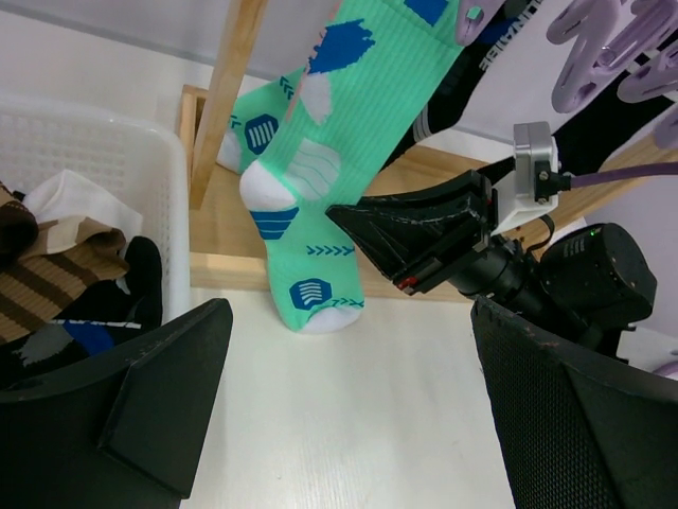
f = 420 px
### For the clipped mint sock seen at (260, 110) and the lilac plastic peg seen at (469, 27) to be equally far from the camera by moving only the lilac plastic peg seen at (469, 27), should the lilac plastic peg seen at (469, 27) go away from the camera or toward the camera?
Away from the camera

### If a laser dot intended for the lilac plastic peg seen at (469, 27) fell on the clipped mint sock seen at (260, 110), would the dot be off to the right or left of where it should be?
Left

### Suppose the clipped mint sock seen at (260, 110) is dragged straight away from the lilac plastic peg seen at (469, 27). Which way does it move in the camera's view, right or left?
Left

